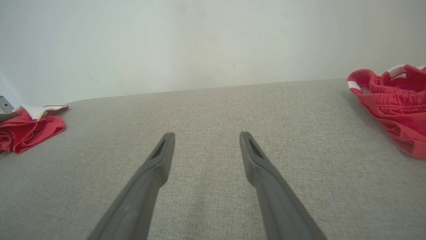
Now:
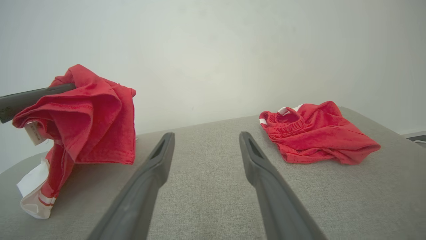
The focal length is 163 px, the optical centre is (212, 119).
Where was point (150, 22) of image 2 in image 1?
out of view
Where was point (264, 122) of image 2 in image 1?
[356, 86]
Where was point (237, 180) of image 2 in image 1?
[320, 173]
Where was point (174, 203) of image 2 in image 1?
[216, 190]
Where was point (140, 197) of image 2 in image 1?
on the gripper
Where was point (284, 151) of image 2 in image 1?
[407, 137]
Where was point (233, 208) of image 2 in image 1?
[319, 222]
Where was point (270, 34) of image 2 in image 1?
out of view
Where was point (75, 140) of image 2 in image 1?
moved
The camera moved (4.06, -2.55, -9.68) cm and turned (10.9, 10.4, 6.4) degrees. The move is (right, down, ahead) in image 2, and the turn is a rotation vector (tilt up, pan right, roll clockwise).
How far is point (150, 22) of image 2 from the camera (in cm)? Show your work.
In image 1: out of view, so can't triangulate
Depth ≈ 49.9 cm
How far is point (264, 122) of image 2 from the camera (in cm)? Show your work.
In image 1: (356, 86)
Lens distortion: too large to triangulate
Depth ≈ 35.6 cm
